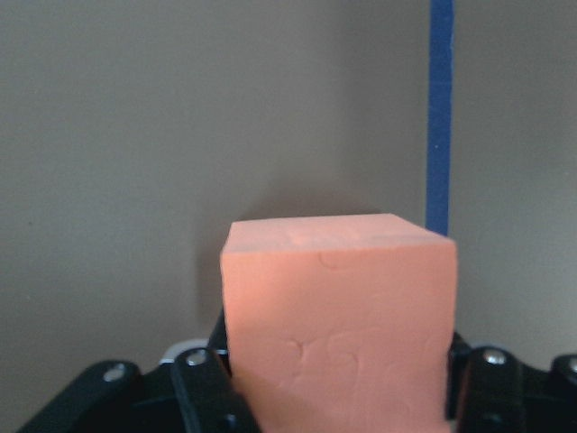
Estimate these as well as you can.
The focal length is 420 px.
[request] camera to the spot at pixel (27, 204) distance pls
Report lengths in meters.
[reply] About 0.150 m
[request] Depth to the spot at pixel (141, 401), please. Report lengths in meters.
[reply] About 0.100 m
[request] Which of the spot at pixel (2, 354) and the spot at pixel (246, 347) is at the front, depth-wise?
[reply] The spot at pixel (246, 347)
